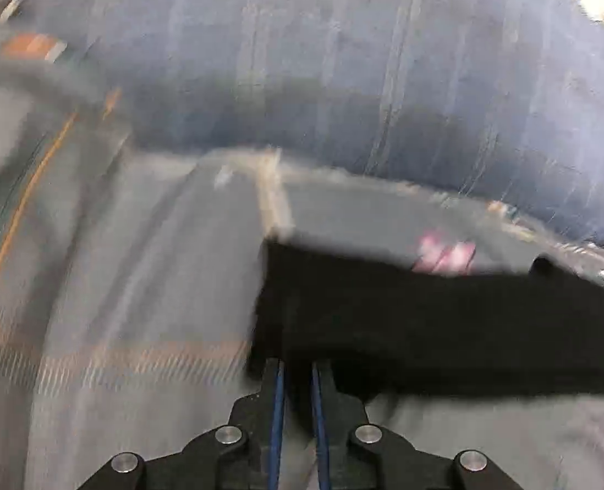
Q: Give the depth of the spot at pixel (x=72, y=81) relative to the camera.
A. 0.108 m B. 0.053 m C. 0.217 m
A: C. 0.217 m
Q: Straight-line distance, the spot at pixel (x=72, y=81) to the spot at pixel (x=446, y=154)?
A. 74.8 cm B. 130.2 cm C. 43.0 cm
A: C. 43.0 cm
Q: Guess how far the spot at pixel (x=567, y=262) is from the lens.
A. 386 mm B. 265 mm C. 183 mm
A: A. 386 mm
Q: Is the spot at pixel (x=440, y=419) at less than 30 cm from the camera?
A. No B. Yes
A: B. Yes
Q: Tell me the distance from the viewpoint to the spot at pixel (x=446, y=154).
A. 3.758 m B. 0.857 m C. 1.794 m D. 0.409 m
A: D. 0.409 m
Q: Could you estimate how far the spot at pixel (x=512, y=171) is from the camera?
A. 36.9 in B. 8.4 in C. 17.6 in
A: C. 17.6 in
